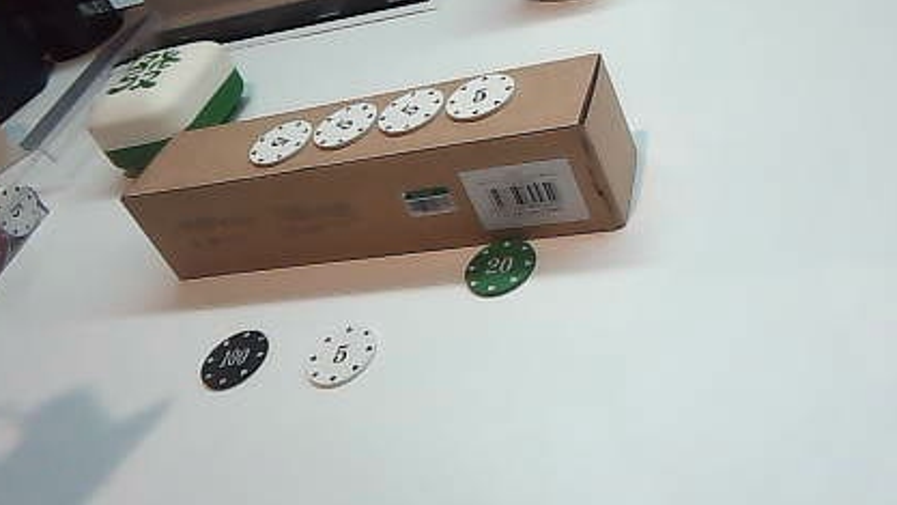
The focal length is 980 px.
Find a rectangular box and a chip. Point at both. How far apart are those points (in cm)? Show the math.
Rectangular box: at (381, 188), depth ≈ 52.0 cm
Chip: at (500, 269), depth ≈ 50.3 cm
Difference in the image plane ≈ 7.6 cm
Depth difference = 52.0 − 50.3 = 1.7 cm
Distance = √(difference in the image plane² + depth difference²) = √(7.6² + 1.7²) = 7.8 cm
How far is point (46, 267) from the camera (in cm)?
69.0
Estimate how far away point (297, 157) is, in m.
0.54
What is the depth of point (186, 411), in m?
0.51
